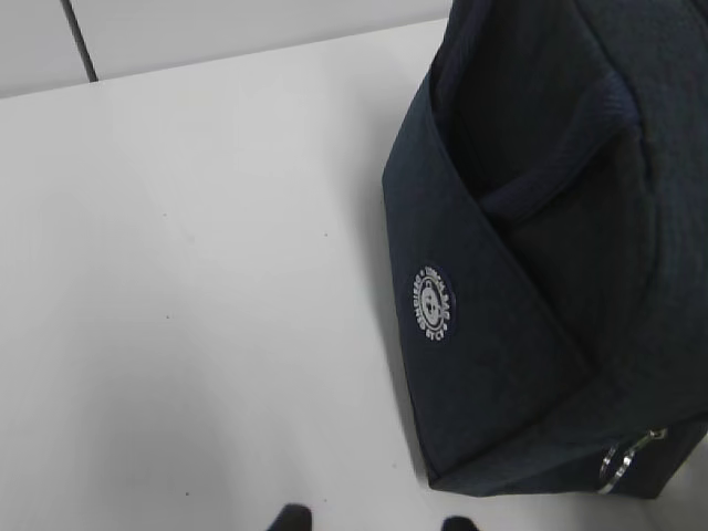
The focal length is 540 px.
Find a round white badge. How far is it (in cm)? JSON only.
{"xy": [430, 302], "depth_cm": 26.7}
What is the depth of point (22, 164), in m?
0.361
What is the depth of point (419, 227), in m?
0.278
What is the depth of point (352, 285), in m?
0.341
